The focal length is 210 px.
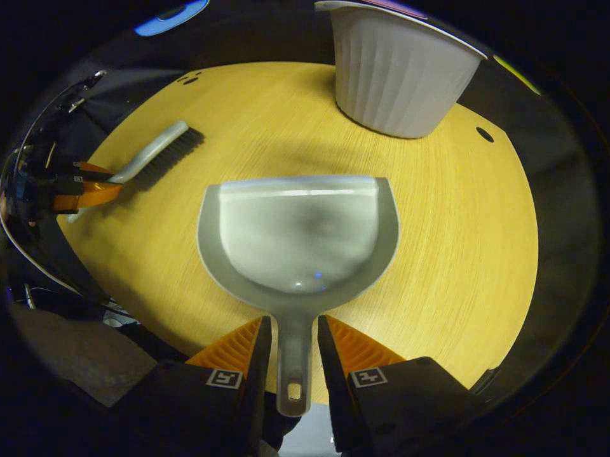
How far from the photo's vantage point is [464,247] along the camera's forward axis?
0.209 metres

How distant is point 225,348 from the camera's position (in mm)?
93

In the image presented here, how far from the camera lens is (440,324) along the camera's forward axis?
18.1 cm

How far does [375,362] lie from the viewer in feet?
0.261

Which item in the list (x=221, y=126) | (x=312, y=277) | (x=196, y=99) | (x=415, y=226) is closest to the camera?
(x=312, y=277)

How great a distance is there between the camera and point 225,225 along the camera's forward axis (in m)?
0.209

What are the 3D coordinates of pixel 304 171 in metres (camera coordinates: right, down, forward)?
(0.000, -0.084, 0.255)

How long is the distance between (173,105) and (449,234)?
649 millimetres

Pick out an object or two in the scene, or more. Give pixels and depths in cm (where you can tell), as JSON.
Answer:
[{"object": "broom", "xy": [157, 150], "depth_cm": 21.2}, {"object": "white ribbed garbage bin", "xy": [399, 77]}, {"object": "grey dustpan", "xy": [298, 235], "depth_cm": 20.7}]

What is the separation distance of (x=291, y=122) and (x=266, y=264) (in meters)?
0.252

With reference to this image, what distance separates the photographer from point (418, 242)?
0.710ft

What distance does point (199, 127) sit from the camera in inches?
11.72

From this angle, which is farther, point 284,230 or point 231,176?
point 231,176

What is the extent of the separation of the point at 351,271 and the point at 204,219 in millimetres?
160

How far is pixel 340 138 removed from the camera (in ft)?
0.893

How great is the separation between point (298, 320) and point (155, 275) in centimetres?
20.6

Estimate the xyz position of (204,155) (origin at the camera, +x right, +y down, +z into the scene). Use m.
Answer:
(-0.153, -0.130, 0.272)
